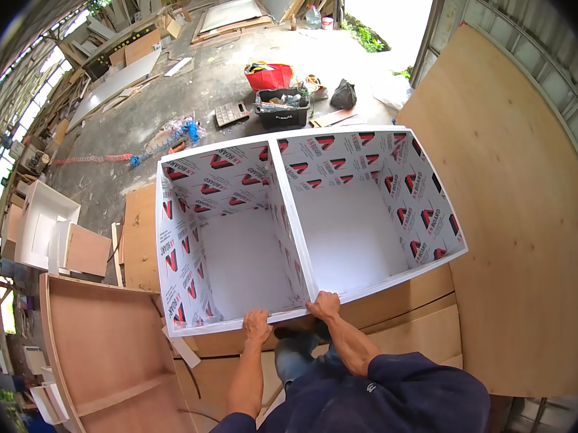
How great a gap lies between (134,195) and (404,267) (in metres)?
2.278

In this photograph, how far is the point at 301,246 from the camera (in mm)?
766

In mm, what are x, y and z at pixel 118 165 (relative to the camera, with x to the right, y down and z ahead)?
(-1796, -564, 1805)

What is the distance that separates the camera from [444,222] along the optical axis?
0.944m

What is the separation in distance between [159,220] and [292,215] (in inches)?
20.59

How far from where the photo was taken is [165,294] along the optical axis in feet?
2.183

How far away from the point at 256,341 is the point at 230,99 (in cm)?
222.5

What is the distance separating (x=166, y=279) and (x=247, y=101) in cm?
186.1

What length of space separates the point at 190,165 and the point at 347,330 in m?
0.910

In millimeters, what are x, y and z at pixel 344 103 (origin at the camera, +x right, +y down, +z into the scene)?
(490, -1023, 1785)

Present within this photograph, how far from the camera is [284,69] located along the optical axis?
1.742 metres

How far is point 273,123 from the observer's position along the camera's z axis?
1.757 metres

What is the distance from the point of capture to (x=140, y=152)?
1.856 meters

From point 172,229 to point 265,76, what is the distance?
1613 millimetres

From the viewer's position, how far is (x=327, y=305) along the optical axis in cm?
63.9

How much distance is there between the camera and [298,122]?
69.96 inches

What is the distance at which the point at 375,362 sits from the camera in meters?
0.315

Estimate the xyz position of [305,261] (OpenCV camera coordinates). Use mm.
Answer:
(56, 151, 744)
